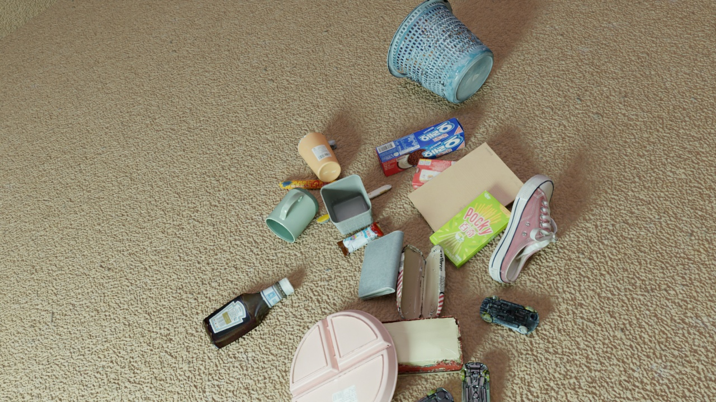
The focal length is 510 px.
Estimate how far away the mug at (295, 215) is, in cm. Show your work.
Edges: (310, 193), (276, 234)
Actual span ≈ 12.1 cm
Span in the image = √((310 - 276)² + (234 - 193)²) = 53 px
Depth = focal length · actual span / span in the image = 510 · 12.1 / 53 = 116.4 cm
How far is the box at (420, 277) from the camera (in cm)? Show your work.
Edges: (410, 245), (410, 319)
Actual span ≈ 14.4 cm
Span in the image = 319 - 245 = 74 px
Depth = focal length · actual span / span in the image = 510 · 14.4 / 74 = 99.2 cm
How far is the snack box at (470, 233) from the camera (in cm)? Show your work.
Edges: (444, 253), (502, 205)
Actual span ≈ 15.4 cm
Span in the image = √((502 - 444)² + (253 - 205)²) = 75 px
Depth = focal length · actual span / span in the image = 510 · 15.4 / 75 = 104.7 cm
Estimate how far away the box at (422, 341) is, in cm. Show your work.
Edges: (383, 325), (459, 325)
Actual span ≈ 13.5 cm
Span in the image = 459 - 383 = 76 px
Depth = focal length · actual span / span in the image = 510 · 13.5 / 76 = 90.6 cm
